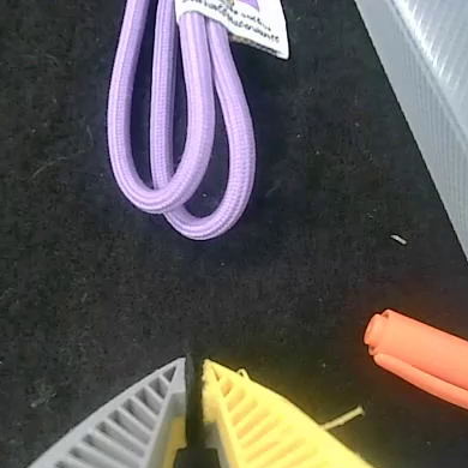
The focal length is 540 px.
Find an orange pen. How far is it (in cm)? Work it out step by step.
Location: (448, 366)
Endpoints: (436, 396), (460, 337)
Size in the image = √((460 - 436)² + (396 - 337)²) = 64 px
True size ≈ 1.5 cm
Distance = focal length · true size / size in the image = 540 · 1.5 / 64 = 12.7 cm
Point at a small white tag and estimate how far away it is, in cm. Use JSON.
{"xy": [233, 18], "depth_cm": 13.4}
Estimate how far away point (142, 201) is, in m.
0.133
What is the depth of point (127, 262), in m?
0.138
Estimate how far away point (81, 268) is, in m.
0.138
